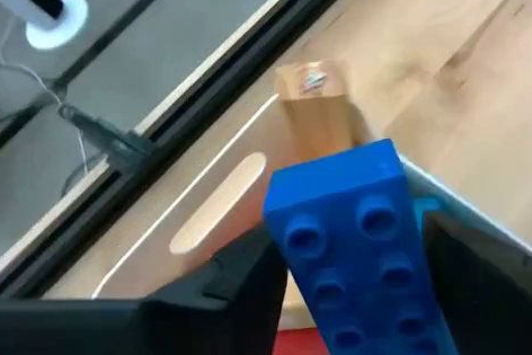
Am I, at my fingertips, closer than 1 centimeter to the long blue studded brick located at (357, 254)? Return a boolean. False
